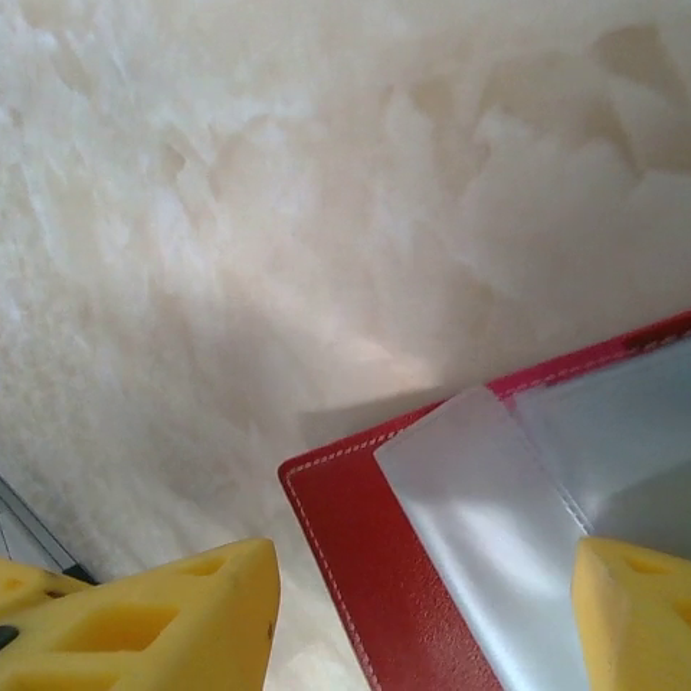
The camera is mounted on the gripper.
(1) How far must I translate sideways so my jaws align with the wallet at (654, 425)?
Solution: right: 3 cm
